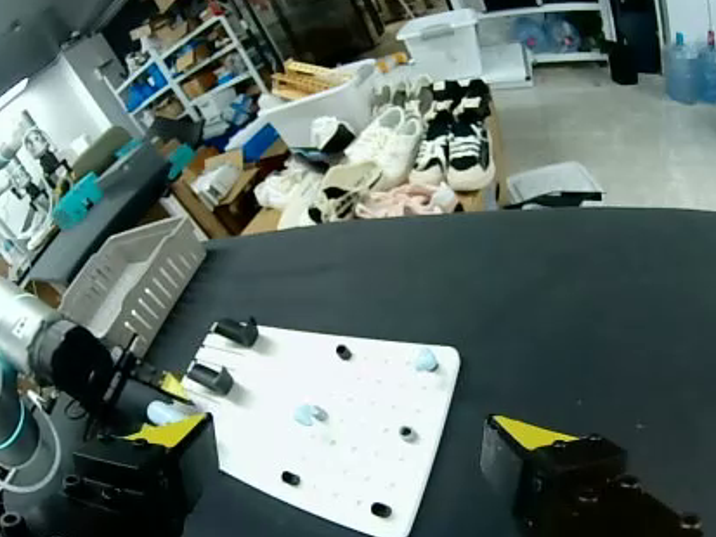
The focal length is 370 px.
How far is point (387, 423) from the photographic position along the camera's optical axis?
26.1 cm

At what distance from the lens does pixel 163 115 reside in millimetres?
3746

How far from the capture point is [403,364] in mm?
293

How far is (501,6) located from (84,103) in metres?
4.848

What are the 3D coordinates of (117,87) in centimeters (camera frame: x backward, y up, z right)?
(-376.5, 254.0, -326.6)

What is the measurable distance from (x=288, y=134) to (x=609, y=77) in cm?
247.7

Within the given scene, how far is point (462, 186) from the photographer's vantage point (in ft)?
2.614

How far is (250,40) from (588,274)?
3.599m

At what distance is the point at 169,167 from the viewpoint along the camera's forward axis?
1426 millimetres

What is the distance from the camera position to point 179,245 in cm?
53.3

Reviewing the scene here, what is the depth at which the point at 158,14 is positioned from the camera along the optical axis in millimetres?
2915

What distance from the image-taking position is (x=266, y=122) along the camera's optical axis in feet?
7.296

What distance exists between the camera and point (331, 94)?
3.547ft

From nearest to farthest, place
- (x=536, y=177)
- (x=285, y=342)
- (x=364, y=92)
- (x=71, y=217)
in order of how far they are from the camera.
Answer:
(x=285, y=342)
(x=364, y=92)
(x=536, y=177)
(x=71, y=217)

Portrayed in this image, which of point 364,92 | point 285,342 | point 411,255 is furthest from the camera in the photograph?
point 364,92

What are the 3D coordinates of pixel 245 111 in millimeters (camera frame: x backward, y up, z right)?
(-3245, 1555, -1095)

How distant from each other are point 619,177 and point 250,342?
1737mm

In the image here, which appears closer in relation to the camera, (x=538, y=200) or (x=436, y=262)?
(x=436, y=262)

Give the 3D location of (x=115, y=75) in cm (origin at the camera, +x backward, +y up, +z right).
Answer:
(-371.7, 273.3, -331.6)

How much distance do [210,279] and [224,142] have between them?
331.5 centimetres

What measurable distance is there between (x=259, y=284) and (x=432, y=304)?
9.27 inches

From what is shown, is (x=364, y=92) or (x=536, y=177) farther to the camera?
(x=536, y=177)

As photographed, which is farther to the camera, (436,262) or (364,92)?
(364,92)
